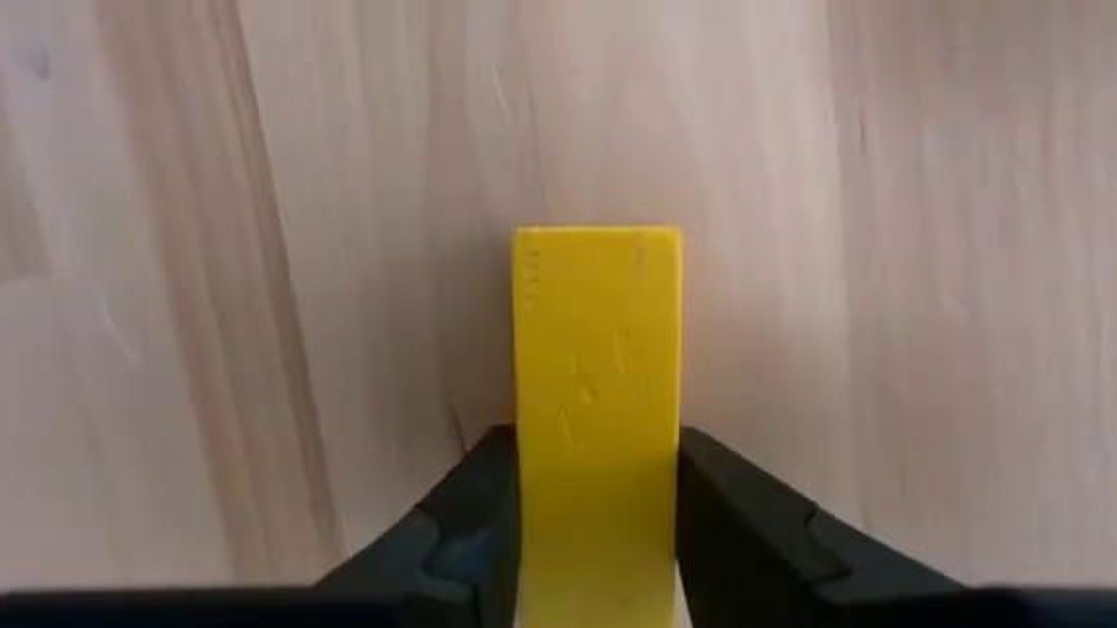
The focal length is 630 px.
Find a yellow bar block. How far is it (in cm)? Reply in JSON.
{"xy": [598, 273], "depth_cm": 8.5}
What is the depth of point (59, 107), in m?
0.106
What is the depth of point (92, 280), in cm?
11.2
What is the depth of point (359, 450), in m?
0.111
